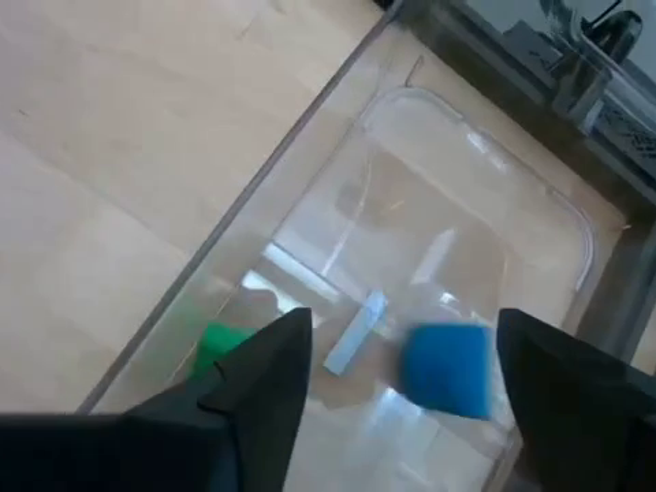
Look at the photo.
how much sideways and how much vertical for the gripper to target the blue block seen at (447, 368)
(Unit: mm) Use a full sentence.
In the plane at right angles to the fingers, the tool must move to align with the blue block seen at (447, 368) by 23 mm to the right and 55 mm down.

How far away along the pointing direction is the blue block seen at (447, 368) from the gripper fingertips in mm? Use a full sentence.
For the fingertips to be even with the blue block seen at (447, 368), the arm must advance 58 mm.

